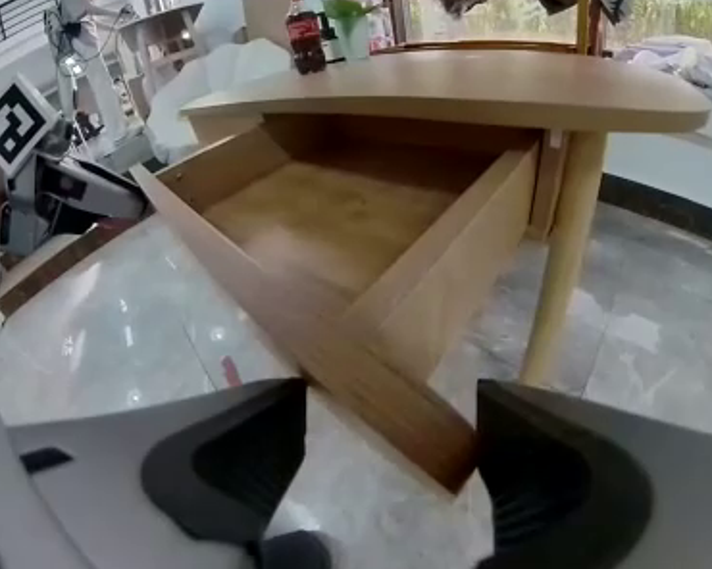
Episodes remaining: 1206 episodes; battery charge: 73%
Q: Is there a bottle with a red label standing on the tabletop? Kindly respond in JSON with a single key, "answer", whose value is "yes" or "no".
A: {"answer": "yes"}
Q: which one is more distant the surface at x=612, y=189 or the surface at x=508, y=177
A: surface at x=612, y=189
Q: is the surface at x=279, y=91 nearer to camera compared to the point near x=560, y=254
A: No.
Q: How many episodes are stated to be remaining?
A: There are 1206 episodes remaining.
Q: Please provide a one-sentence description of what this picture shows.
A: The picture shows a wide-angle view past two dark gripper jaws of a light wooden table with an empty drawer pulled open above a shiny, pale tiled floor.
